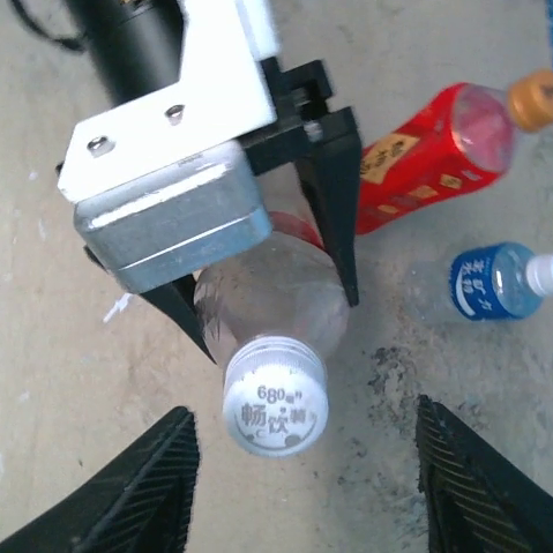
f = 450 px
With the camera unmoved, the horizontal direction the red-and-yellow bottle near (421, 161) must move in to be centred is left.
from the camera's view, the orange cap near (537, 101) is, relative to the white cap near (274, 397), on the right.
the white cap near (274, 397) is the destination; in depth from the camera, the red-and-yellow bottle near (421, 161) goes closer
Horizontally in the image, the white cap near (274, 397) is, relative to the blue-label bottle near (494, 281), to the left.
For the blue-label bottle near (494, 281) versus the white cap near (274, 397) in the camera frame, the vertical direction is up.
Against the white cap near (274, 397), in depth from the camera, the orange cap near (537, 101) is farther.
